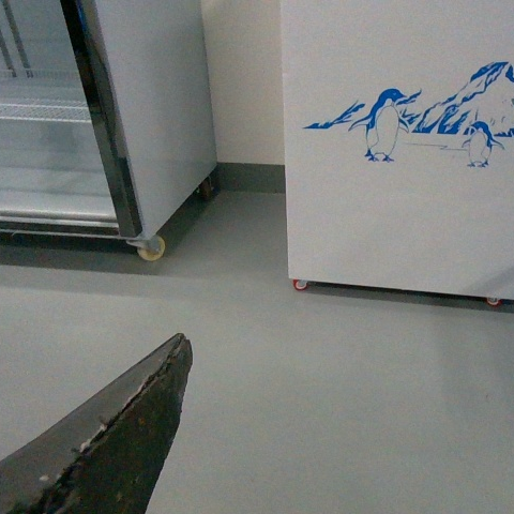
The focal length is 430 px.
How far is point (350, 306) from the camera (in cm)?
93.6
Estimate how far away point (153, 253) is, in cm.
107.1
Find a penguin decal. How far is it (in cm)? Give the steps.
Pixel: (480, 141)
Edge pixels: (467, 130), (488, 158)
Size in the image = √((488 - 467)² + (158 - 130)²) = 35 px
Physical size ≈ 6.3 cm
Depth = focal length · physical size / size in the image = 430 · 6.3 / 35 = 77.4 cm
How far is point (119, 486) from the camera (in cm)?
7.2
